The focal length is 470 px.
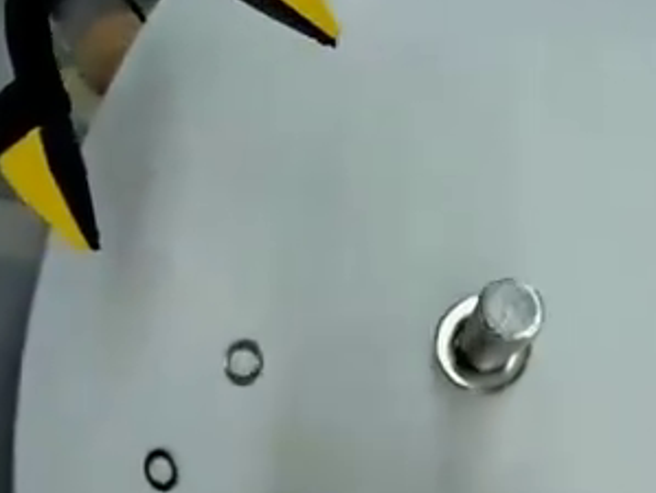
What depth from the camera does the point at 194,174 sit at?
0.759ft

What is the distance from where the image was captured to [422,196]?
0.203 meters

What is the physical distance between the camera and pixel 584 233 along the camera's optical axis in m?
0.184

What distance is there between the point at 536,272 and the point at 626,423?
7.5 cm

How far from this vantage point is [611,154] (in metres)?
0.197

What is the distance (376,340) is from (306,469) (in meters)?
0.059

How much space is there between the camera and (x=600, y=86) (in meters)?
0.215

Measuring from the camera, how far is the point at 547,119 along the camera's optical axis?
21.0cm

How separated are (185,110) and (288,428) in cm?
18.1

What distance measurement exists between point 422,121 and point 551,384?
5.36 inches

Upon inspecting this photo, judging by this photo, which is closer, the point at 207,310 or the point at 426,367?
the point at 426,367

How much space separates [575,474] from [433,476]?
0.058 metres

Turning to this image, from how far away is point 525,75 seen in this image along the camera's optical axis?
0.733 ft

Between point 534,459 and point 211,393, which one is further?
point 211,393

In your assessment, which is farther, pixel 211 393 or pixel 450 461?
pixel 211 393

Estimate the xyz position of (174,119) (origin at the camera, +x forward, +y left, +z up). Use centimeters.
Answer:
(25.1, 8.9, 7.4)

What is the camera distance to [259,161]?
22.6 centimetres

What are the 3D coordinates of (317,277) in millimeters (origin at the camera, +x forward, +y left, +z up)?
(197, 5, -13)

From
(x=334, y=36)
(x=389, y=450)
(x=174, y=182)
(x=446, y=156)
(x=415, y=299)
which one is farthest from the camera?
(x=174, y=182)

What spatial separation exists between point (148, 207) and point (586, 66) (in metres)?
0.248

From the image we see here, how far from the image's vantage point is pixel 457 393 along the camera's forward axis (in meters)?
0.167

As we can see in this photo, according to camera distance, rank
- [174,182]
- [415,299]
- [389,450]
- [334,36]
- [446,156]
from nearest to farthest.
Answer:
[334,36] → [389,450] → [415,299] → [446,156] → [174,182]

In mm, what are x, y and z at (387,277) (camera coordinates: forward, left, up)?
(191, -24, -13)
